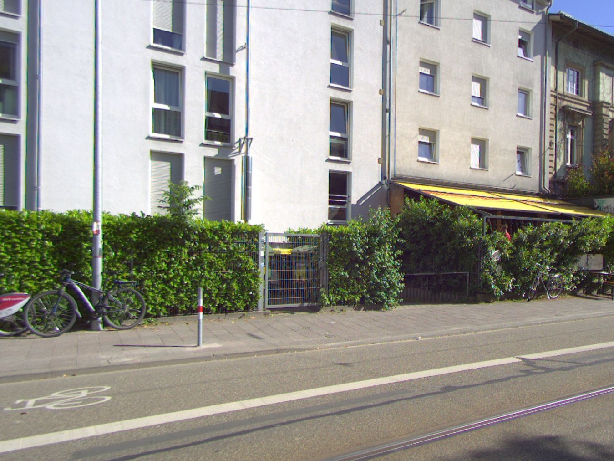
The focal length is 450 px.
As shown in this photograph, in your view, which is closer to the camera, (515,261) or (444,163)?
(515,261)

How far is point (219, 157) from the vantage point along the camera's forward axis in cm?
1556

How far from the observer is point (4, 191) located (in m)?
13.0

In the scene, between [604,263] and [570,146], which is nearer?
[604,263]

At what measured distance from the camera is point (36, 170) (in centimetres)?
1310

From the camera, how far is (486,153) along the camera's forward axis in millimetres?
20986

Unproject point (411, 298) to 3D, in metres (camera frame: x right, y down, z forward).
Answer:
(3.44, 2.13, 14.32)

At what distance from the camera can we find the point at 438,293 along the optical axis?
13957mm

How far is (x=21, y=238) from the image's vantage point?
26.3ft

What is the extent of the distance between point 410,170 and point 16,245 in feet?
47.7

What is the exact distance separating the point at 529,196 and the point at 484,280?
9.65 metres

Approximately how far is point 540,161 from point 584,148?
4492mm

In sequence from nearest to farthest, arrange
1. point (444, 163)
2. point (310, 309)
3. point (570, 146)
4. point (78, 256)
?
point (78, 256)
point (310, 309)
point (444, 163)
point (570, 146)

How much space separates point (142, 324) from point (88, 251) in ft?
5.10

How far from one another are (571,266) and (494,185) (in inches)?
260

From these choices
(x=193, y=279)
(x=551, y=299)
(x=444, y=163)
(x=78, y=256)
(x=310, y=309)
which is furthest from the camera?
(x=444, y=163)

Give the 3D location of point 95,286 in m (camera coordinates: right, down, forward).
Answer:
(-3.66, 0.94, 8.18)

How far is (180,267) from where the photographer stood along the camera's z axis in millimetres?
9124

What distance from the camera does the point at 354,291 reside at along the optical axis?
1081 centimetres

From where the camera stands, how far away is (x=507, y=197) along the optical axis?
1804cm

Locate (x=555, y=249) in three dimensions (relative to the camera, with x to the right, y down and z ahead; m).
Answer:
(8.21, 0.59, 14.09)

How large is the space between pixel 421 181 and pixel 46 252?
45.0 feet

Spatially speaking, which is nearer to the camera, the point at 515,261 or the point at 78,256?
the point at 78,256
